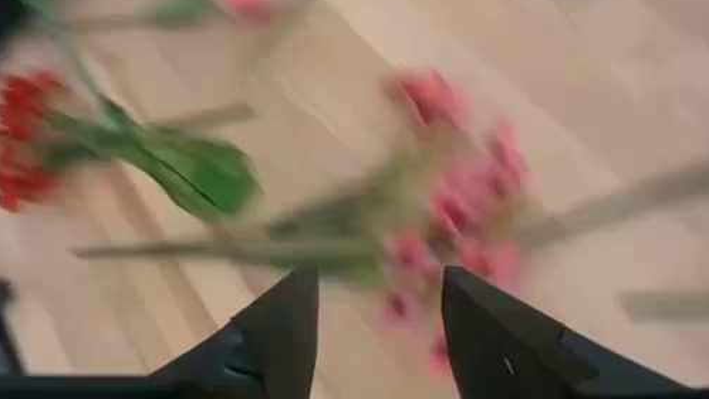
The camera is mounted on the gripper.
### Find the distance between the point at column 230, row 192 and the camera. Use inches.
~14.3 in

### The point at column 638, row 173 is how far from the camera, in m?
~0.287 m

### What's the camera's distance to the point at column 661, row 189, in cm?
~28.1 cm

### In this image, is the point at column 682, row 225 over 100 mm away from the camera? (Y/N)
Y

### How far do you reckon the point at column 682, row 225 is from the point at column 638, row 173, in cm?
~3.8 cm

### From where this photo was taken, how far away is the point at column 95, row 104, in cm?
~44.5 cm

